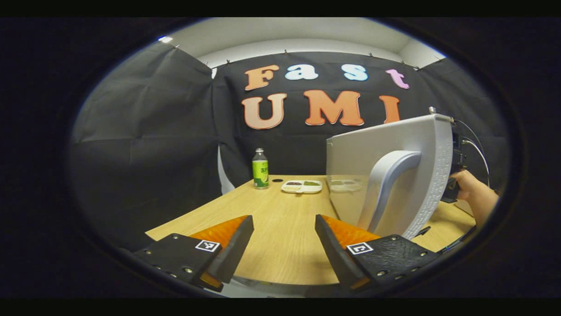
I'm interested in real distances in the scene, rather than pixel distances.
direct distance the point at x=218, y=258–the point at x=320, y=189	537 millimeters
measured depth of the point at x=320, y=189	556 millimeters
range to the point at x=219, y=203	425 millimeters
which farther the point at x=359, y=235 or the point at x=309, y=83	the point at x=309, y=83
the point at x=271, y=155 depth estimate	963 millimeters
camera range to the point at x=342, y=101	809 millimeters
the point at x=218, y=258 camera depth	61 millimeters
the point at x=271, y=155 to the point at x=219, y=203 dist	585 millimeters
